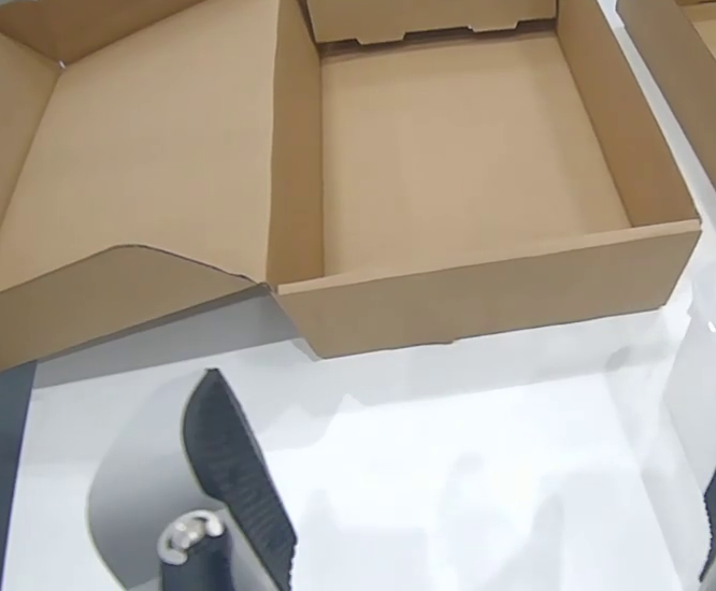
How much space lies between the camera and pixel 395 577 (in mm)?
227

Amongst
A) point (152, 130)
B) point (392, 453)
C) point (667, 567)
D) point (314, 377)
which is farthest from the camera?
point (152, 130)

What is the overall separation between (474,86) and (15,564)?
0.430m

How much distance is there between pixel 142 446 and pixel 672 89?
423 mm

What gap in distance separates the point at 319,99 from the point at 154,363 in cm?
23.7

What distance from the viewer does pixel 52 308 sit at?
0.260 metres

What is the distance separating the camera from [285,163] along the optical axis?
1.058ft

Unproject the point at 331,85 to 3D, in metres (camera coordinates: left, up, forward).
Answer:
(0.019, 0.165, 0.448)

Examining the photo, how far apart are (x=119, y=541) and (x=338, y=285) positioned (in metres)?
0.171

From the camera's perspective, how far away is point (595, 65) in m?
0.357

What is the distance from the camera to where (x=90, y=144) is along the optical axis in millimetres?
398

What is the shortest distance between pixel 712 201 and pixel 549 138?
11.9cm

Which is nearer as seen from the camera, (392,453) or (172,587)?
(172,587)

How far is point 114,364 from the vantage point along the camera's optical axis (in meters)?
0.334

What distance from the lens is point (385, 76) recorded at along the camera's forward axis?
442 mm

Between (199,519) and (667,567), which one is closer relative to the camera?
(199,519)

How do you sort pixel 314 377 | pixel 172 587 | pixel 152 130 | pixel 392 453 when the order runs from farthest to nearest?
pixel 152 130 → pixel 314 377 → pixel 392 453 → pixel 172 587

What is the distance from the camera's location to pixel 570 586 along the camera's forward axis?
0.206m

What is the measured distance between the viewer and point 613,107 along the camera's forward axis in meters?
0.331

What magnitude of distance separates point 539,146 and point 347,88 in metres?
0.162

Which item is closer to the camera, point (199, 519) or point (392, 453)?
point (199, 519)

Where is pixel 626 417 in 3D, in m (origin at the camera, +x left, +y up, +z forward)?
(-0.140, -0.062, 0.246)

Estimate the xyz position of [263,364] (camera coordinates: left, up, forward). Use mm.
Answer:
(55, -41, 312)
